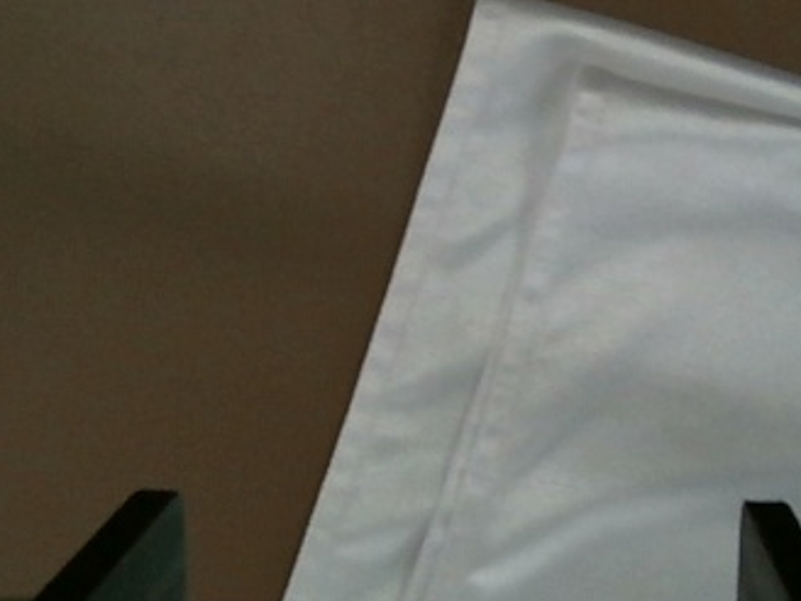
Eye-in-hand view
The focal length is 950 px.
Vertical misalignment, gripper frame, to the cloth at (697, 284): how much and which way? I need it in centimeters. Just the number. Positive means down.
Answer: -1.3
What's the approach-axis offset to the cloth from the fingertips? I need it in centimeters. Just the number.
Answer: 17.0
Horizontal alignment with the cloth requires moving which way, left or right?
Answer: right
